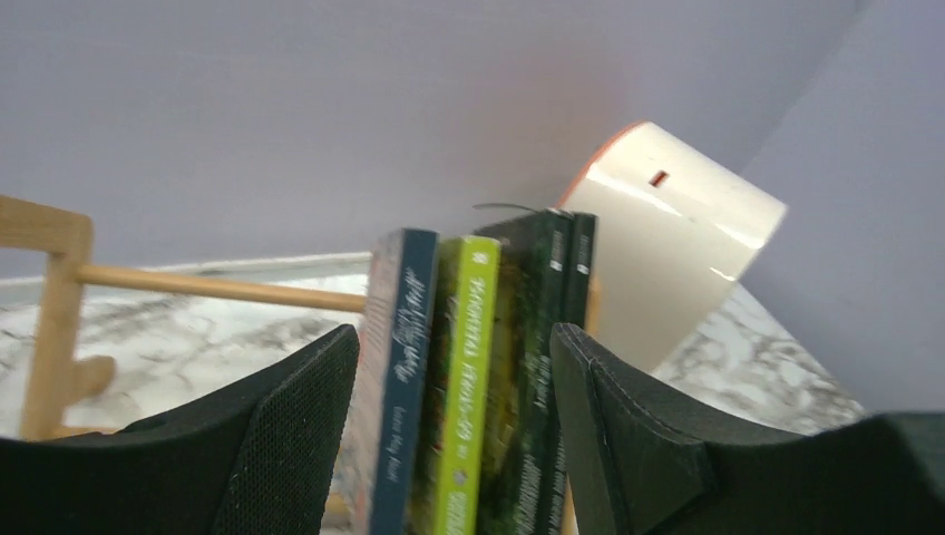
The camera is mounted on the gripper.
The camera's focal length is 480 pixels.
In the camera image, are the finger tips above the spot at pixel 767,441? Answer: yes
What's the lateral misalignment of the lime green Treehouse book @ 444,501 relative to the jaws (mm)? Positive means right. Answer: -12
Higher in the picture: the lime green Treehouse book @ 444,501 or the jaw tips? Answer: the jaw tips
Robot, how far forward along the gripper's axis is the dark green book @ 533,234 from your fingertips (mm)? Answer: 125
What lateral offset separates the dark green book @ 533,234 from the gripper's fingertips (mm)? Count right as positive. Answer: 42
